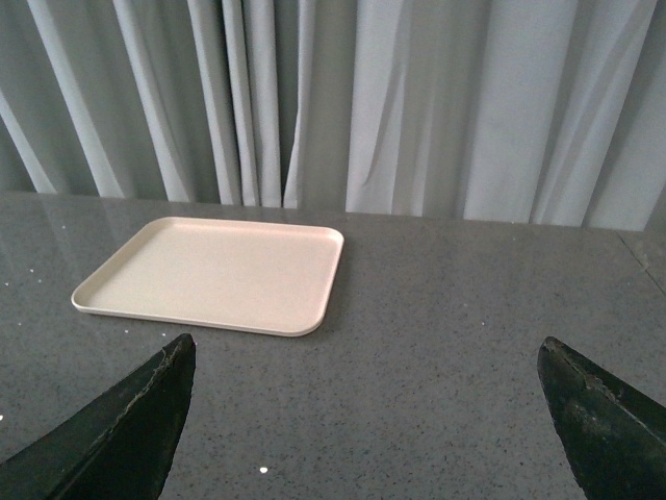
[request] What's the straight distance from the spot at pixel [575, 376] over to the spot at pixel [425, 407]?
A: 49.8 cm
B: 30.4 cm
[reply] B
[request] Please compare the spot at pixel [175, 189] and the spot at pixel [583, 250] and say which is nearer to the camera.
A: the spot at pixel [583, 250]
B: the spot at pixel [175, 189]
[reply] A
[request] distance from the spot at pixel [175, 189] to the spot at pixel [187, 261]?
A: 10.9 cm
B: 5.5 cm
C: 21.6 cm
D: 2.7 cm
[reply] C
[request] does the spot at pixel [575, 376] exceed 4 cm in distance from the camera
A: No
B: Yes
[reply] B
